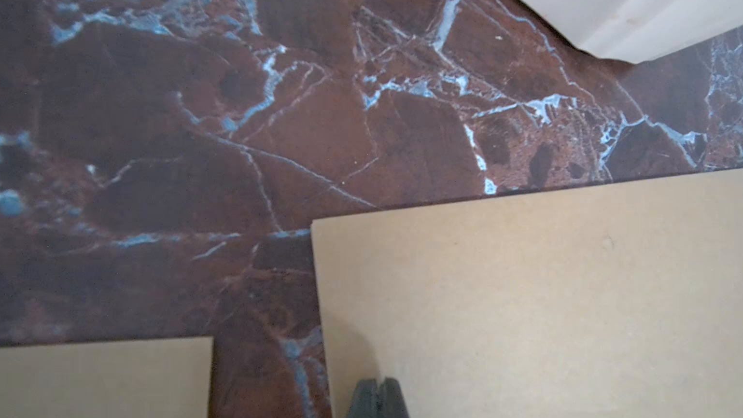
> Which way, and how far, should the hand shift sideways to be centered on the paper at column 586, row 327?
right 8.0 cm
> How far forward along the gripper's axis does the paper at column 586, row 327 sit relative to the gripper's fingertips?
approximately 2.9 cm
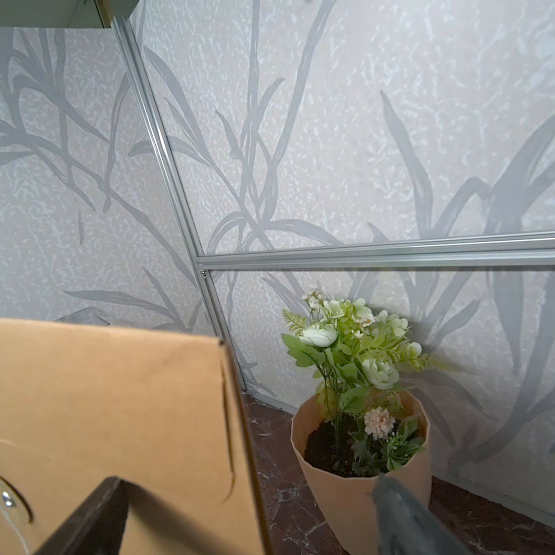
> Which way, and how far, should the hand shift sideways to be centered on the flower pot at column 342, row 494?
right 12.1 cm
> How far forward along the gripper's axis does the flower pot sit relative to the gripper's fingertips?
approximately 22.2 cm
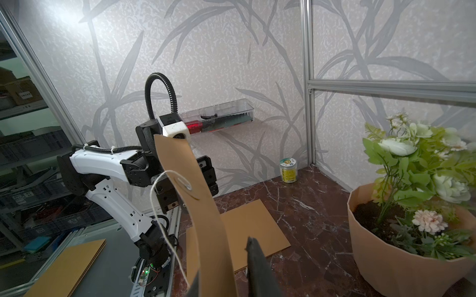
> Which way, and how far, should the hand shift sideways to be centered on the flower pot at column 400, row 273?
right 31.9 cm
> How far forward along the gripper's axis does the flower pot sit relative to the gripper's fingertips?
approximately 12.6 cm
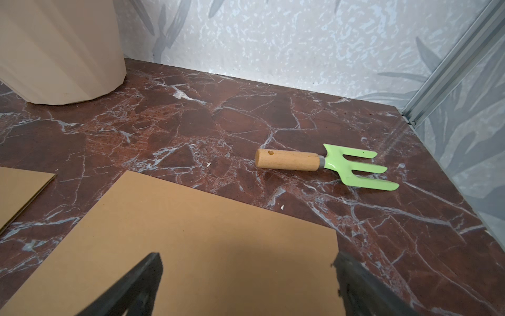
> Which way, and how far, should the hand shift sideways to be centered on the green hand rake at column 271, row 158?
right 2.8 cm
> How far forward along the gripper's axis does the paper at column 248, row 259 sit relative to the gripper's fingertips?
approximately 4.3 cm
